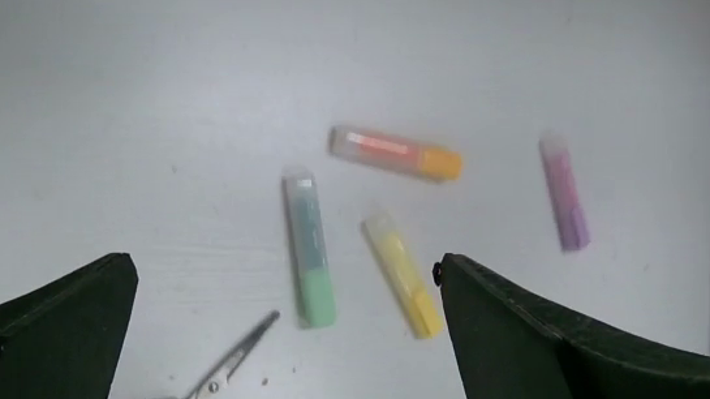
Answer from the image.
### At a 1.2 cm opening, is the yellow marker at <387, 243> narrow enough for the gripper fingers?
No.

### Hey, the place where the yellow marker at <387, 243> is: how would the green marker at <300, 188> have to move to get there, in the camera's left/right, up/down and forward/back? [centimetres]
7.1 cm right; 4.4 cm down; 2.8 cm forward.

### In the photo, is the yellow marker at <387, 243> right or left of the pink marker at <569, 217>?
Left.

